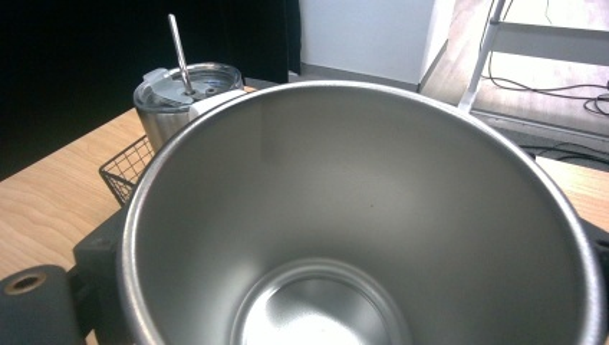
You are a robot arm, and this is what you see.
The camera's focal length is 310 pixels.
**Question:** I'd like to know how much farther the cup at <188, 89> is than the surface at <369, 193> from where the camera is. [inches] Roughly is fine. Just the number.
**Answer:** 6

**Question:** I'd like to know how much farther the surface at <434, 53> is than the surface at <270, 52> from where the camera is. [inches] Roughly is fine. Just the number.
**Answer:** 13

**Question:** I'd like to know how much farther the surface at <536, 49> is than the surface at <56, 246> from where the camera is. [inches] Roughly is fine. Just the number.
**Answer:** 45

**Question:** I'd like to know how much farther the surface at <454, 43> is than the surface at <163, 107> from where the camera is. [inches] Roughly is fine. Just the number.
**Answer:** 80

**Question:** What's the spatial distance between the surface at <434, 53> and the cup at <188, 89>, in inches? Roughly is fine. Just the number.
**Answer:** 75

